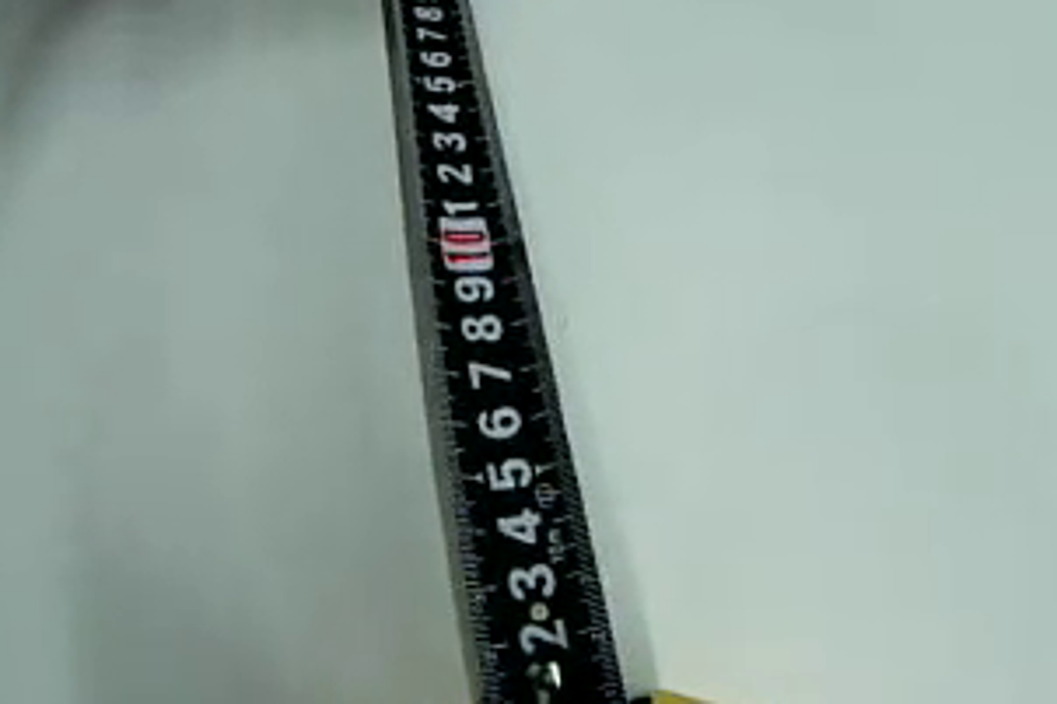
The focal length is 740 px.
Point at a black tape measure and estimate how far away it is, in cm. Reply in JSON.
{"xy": [533, 600], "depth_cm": 11.3}
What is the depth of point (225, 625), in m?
0.139
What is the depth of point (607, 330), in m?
0.163
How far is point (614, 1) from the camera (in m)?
0.204
